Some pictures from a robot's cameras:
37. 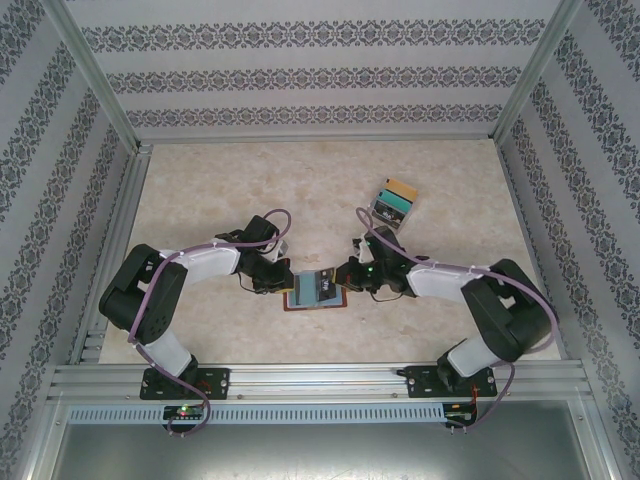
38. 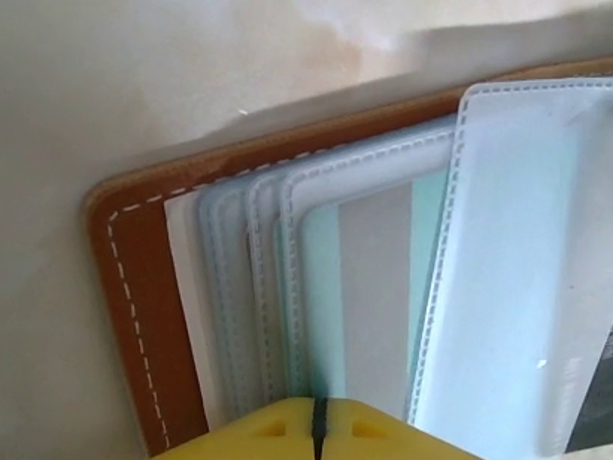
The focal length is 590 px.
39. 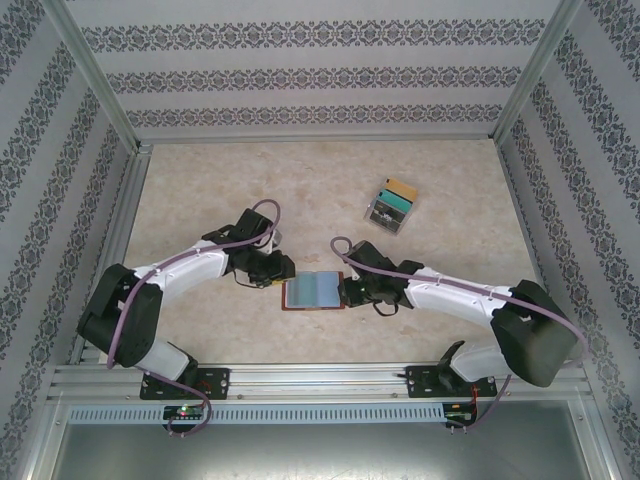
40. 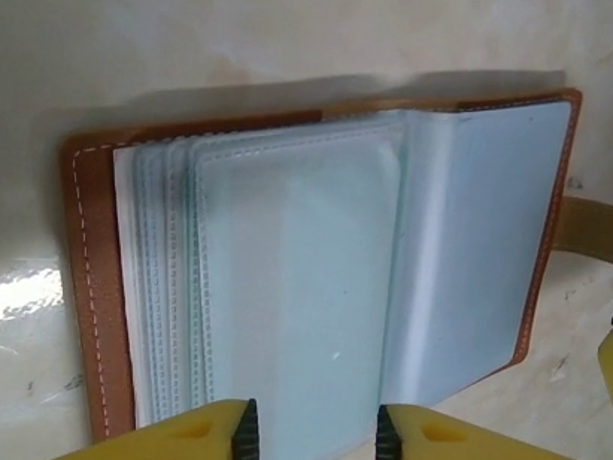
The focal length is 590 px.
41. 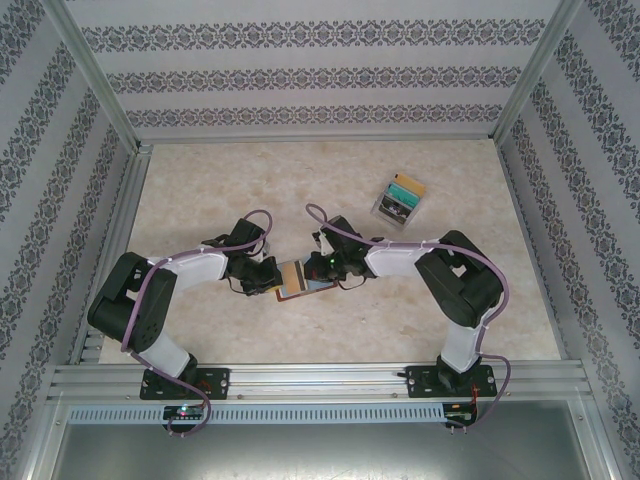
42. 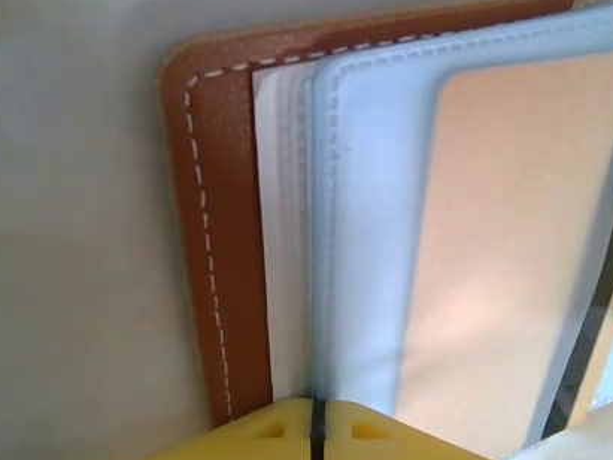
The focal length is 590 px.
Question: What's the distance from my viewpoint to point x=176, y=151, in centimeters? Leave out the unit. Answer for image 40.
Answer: 11.3

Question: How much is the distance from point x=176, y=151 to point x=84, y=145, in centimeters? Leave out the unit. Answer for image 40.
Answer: 1.7

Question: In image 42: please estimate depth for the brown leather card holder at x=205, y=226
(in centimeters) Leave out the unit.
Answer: 7.0

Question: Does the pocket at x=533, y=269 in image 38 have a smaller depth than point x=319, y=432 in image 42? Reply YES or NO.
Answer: NO.

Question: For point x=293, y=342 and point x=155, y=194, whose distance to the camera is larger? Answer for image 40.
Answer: point x=293, y=342

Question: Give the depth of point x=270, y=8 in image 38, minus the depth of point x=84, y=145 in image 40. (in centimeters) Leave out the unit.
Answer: -3.8

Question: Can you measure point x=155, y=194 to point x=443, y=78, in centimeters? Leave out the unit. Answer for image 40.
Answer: 8.7

